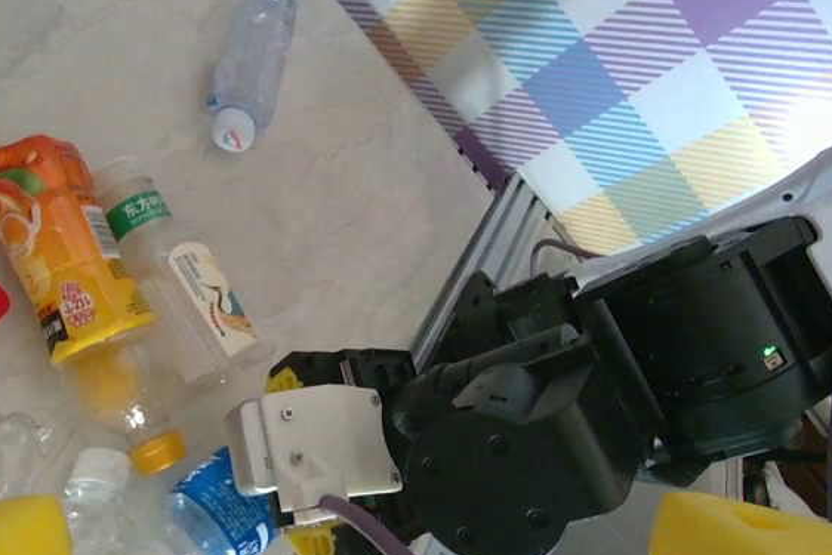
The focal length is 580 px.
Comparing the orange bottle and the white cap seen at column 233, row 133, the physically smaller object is the white cap.
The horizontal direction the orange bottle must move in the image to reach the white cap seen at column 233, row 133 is right.
